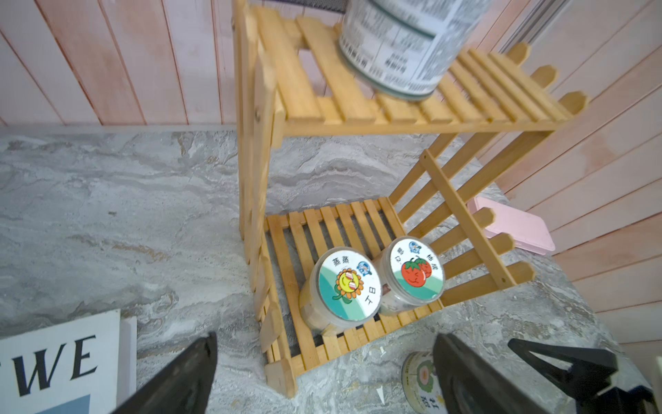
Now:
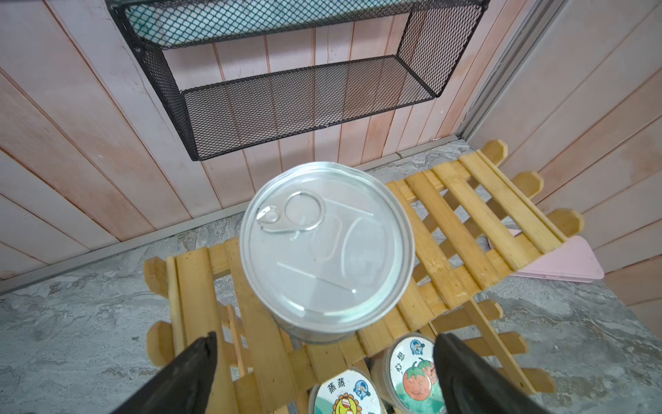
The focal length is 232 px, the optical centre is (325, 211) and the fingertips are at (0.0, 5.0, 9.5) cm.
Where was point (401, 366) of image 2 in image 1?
[400, 259]
